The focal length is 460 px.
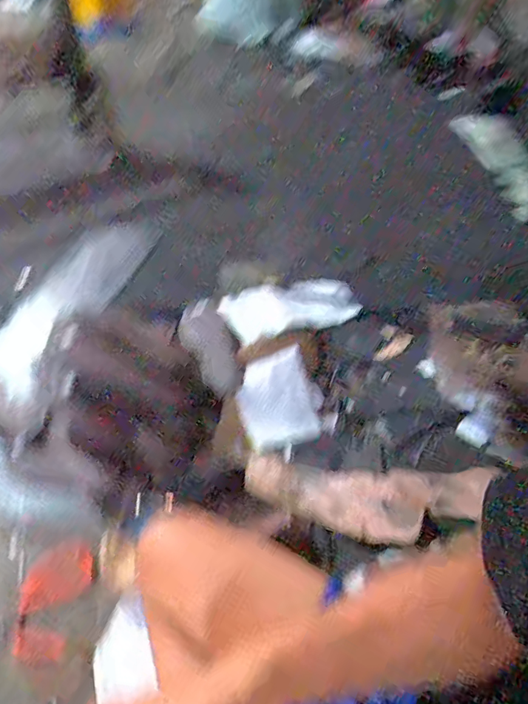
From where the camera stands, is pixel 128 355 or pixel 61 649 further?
pixel 128 355

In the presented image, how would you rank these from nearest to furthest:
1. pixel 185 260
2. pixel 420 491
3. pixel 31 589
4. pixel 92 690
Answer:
pixel 92 690
pixel 31 589
pixel 420 491
pixel 185 260

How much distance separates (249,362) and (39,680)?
0.530 m

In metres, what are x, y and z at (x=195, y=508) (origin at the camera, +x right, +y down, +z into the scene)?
(-0.097, 0.222, 0.656)

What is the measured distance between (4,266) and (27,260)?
5.1 centimetres

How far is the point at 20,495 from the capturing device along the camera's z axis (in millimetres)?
697

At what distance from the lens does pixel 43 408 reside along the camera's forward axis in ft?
2.508

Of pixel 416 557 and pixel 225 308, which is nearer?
pixel 416 557

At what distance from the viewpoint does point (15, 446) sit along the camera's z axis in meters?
0.740

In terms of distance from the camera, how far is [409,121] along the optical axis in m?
0.458

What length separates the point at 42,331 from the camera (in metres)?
0.870

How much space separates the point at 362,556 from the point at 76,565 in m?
0.386

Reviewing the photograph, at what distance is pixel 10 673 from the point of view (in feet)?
1.782

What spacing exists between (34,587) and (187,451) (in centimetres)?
26.3

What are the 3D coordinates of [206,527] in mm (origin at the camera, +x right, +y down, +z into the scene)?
(-80, 241, 634)

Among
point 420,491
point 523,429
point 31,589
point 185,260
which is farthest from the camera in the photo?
point 185,260

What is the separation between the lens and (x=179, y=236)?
93.2cm

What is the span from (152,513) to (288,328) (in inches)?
18.16

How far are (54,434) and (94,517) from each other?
0.540 feet

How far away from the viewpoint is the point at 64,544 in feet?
2.117

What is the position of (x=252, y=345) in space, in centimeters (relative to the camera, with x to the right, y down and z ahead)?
(-2.1, -1.3, 84.6)

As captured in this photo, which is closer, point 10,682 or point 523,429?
point 10,682

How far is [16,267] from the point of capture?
1022 millimetres
